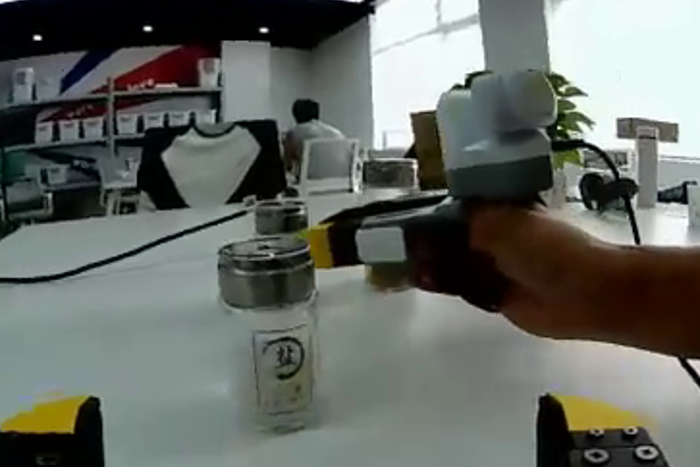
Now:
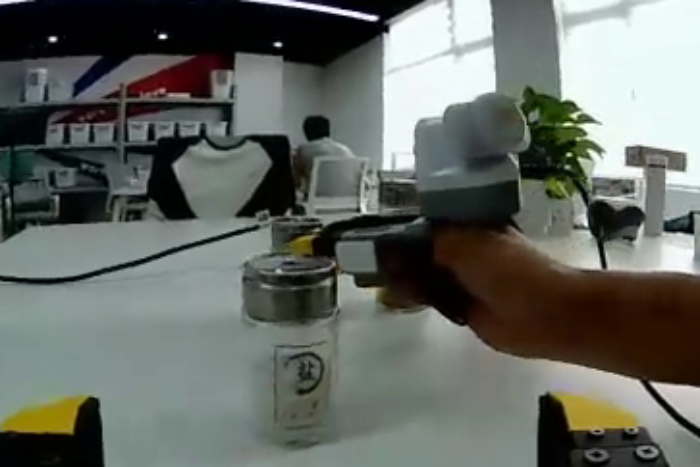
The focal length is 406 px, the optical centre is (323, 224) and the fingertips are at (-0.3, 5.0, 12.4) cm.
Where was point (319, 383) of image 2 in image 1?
[300, 367]
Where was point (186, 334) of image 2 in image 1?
[174, 324]
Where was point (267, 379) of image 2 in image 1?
[248, 365]
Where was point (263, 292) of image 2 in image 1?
[239, 278]
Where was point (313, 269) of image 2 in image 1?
[287, 252]
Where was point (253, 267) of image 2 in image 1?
[227, 253]
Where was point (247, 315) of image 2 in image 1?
[224, 302]
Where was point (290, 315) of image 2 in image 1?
[267, 300]
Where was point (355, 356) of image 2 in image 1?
[338, 339]
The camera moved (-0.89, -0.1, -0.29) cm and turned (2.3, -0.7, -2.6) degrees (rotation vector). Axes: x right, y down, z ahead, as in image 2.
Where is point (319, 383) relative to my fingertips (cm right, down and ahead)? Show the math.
In image 1: (300, 367)
Lens distortion: small
Without the rotation = (300, 367) rotated by (-2.3, 0.7, 2.6) degrees = (298, 384)
Shift in x = 298 - 319 = -21 px
Pixels from centre = 298 - 323 = -25 px
Depth = (focal length × move right - pixels from centre × move ahead) / shift = (406 × (-0.89) - (-25) × (-0.29)) / (-21) = (-361.34 - 7.25) / (-21) = -368.59 / (-21) = 17.6 cm
Right of the camera ≈ -0.2 cm
Down from the camera ≈ 7.2 cm
Offset = (right, down, depth) - fingertips = (-0.2, 7.2, 17.6) - (-0.3, 5.0, 12.4) = (0.1, 2.2, 5.2) cm
Between the fingers? no
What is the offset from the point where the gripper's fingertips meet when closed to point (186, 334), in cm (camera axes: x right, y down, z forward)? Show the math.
In image 1: (174, 324)
Lens distortion: too large to triangulate
Depth by eye ≈ 31.0 cm
Right of the camera ≈ -11.2 cm
Down from the camera ≈ 9.0 cm
Offset = (right, down, depth) - fingertips = (-11.2, 9.0, 31.0) - (-0.3, 5.0, 12.4) = (-10.9, 4.0, 18.6) cm
Between the fingers? no
